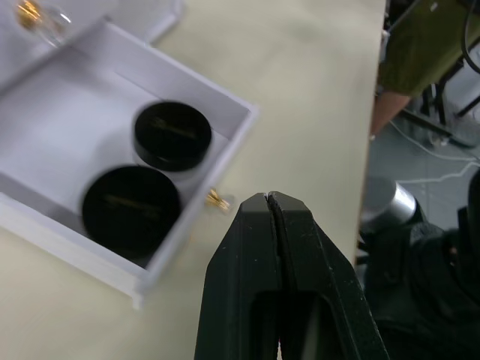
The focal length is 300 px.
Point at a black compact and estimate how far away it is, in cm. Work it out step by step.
Location: (172, 133)
Edges: (133, 136), (211, 136)
Size in pixels = 211 - 133 = 78 px
Physical size ≈ 5.0 cm
Distance from the camera = focal length · physical size / size in pixels = 300 · 5.0 / 78 = 19.2 cm
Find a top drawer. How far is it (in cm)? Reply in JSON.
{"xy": [27, 45], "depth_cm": 14.7}
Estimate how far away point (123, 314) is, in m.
0.167
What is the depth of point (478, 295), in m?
0.243
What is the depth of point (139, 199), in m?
0.165
